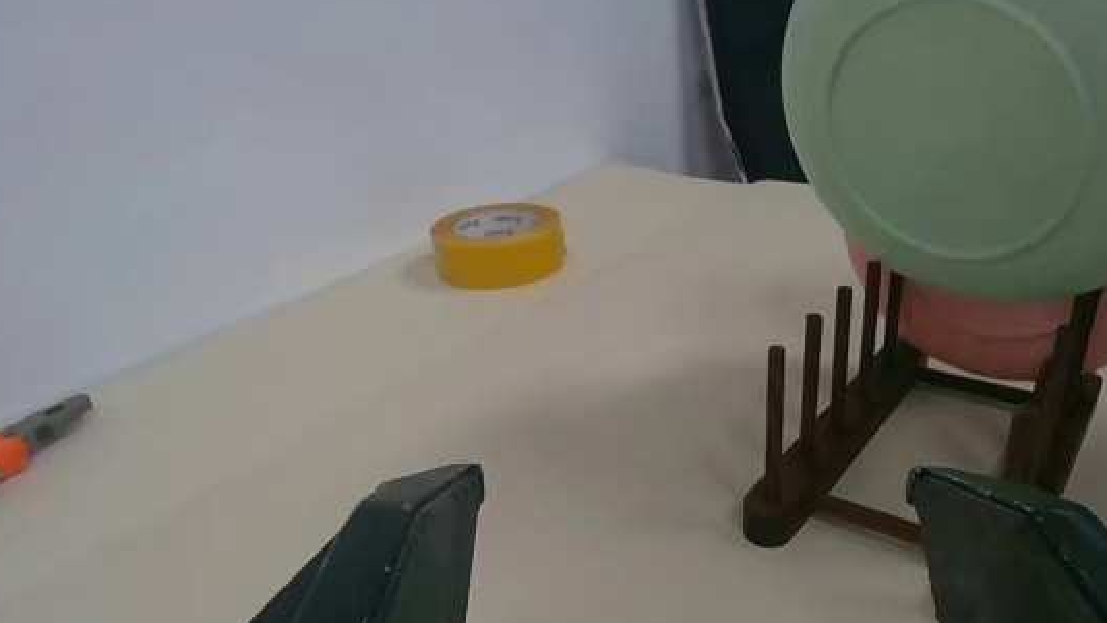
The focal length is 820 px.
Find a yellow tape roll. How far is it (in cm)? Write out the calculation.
Pixel: (493, 243)
Endpoints: (434, 250), (564, 241)
Size in pixels = √((564 − 434)² + (250 − 241)²) = 130 px
True size ≈ 10.1 cm
Distance from the camera = focal length × true size ÷ size in pixels = 820 × 10.1 ÷ 130 = 63.7 cm
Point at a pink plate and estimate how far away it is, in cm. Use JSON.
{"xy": [979, 336], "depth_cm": 36.3}
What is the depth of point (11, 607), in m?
0.358
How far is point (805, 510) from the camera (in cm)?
36.2
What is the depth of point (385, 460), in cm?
43.1
